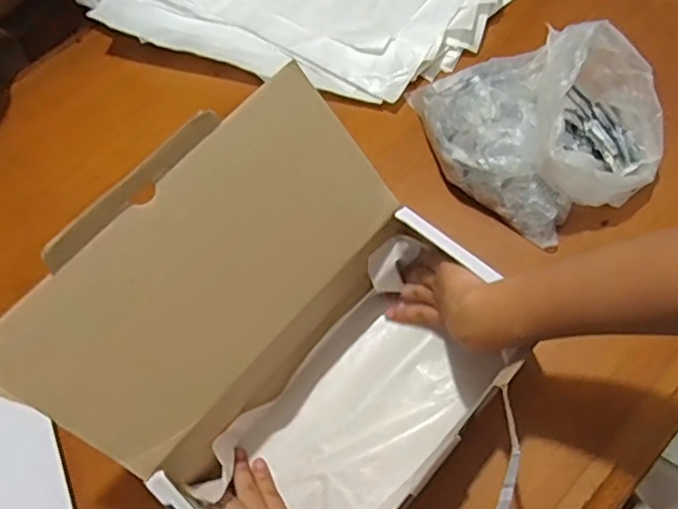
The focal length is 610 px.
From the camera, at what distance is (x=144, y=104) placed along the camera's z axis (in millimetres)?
706

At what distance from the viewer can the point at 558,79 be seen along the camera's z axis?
511mm

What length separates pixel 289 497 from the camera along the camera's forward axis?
51.5 cm

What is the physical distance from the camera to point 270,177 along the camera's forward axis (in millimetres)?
453

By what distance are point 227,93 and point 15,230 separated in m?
0.260

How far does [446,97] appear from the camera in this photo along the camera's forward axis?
59.0 cm

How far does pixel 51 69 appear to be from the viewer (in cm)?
74.7

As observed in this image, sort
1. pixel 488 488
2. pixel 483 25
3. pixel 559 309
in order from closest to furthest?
pixel 559 309
pixel 488 488
pixel 483 25

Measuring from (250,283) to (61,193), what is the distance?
33.0 cm

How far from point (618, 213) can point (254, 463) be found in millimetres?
405

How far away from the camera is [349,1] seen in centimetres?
70.5

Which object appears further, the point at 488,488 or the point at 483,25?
the point at 483,25

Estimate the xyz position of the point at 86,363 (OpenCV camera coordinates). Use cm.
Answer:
(-16.0, 7.0, 41.3)

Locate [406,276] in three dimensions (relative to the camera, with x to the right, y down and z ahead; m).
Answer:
(0.063, 0.020, 0.560)

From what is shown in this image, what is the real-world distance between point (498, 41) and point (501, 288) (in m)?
0.458

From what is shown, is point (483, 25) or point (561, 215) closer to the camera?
point (561, 215)

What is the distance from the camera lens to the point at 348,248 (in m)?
0.495

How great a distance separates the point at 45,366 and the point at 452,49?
0.505m

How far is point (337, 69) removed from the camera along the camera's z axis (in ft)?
2.206

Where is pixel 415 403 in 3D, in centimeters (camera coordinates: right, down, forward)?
(6.8, 13.0, 53.2)

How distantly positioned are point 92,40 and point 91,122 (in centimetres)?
12.0

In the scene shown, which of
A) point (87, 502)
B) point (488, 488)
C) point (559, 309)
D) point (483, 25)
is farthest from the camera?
point (483, 25)

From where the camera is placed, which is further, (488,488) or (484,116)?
(484,116)
